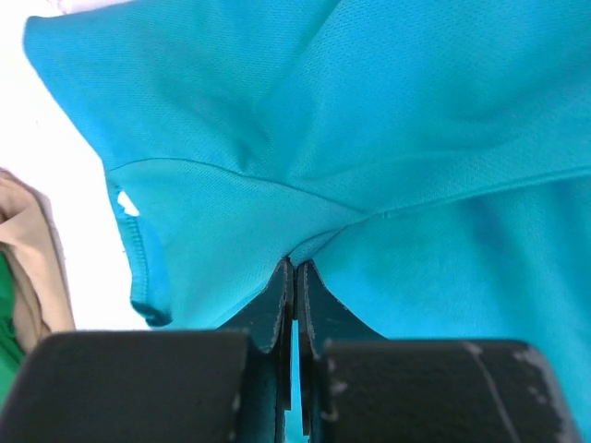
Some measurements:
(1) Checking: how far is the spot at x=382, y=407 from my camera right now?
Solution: 3.0 centimetres
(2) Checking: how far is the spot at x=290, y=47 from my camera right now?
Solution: 16.1 centimetres
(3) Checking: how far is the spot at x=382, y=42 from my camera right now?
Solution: 14.1 centimetres
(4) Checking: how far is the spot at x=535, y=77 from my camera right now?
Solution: 13.3 centimetres
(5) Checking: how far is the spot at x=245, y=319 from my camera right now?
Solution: 8.5 centimetres
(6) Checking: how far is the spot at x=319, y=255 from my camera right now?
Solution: 17.5 centimetres
